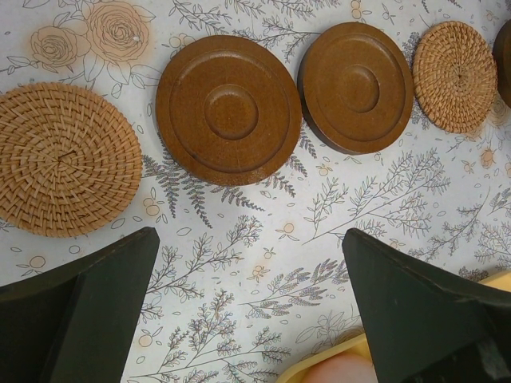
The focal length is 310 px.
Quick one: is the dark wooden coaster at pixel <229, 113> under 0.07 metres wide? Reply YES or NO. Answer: NO
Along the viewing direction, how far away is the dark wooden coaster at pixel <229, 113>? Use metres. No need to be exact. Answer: 0.23 metres
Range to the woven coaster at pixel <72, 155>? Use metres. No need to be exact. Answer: 0.20 metres
